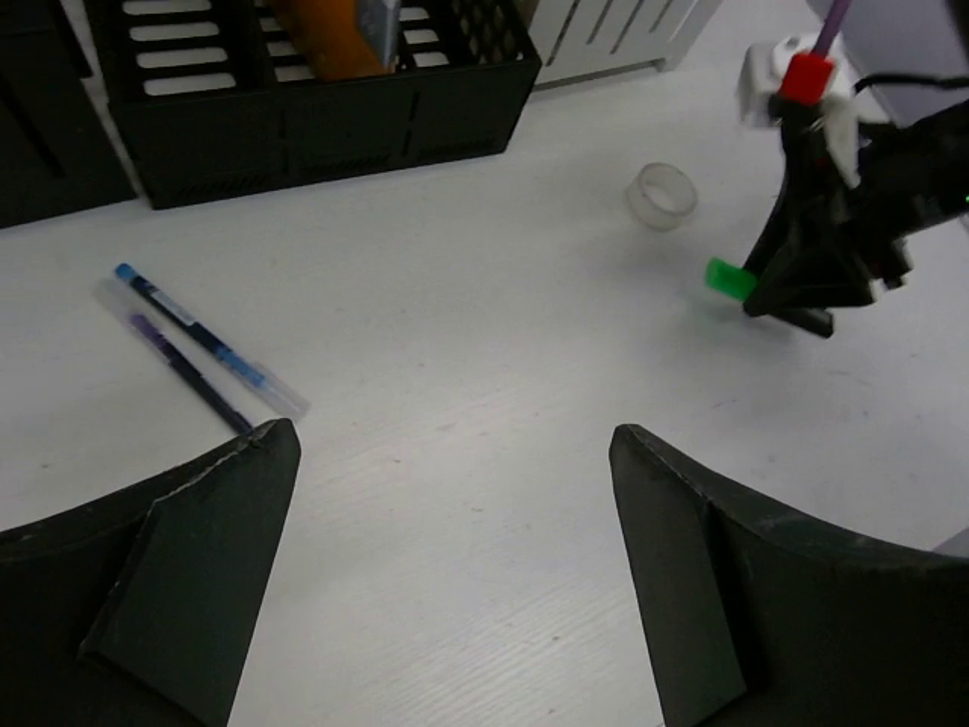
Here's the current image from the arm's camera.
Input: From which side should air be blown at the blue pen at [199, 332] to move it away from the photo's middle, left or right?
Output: right
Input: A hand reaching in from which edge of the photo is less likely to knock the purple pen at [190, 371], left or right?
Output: right
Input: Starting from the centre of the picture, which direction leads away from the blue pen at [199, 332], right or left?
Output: right
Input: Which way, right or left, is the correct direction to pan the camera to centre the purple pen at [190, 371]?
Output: left
